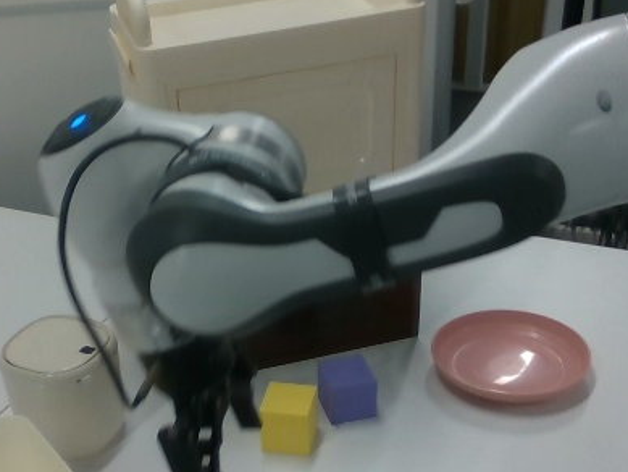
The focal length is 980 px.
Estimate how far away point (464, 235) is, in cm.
56.1
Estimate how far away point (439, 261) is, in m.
0.575
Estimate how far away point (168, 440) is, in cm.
76.6
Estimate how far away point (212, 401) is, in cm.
79.7
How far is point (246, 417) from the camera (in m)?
0.890
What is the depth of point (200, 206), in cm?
57.9
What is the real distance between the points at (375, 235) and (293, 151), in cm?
12.8
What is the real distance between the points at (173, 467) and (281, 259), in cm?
26.7
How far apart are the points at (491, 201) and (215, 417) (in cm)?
32.4
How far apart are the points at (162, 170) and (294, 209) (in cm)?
13.1
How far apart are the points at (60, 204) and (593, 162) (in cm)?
34.2
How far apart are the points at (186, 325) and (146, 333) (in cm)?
13.0
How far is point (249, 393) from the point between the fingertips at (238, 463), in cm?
6.2
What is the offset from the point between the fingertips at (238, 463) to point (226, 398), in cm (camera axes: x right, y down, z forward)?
-1.1, -6.0, -3.8
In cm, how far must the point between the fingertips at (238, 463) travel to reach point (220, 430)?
7.6
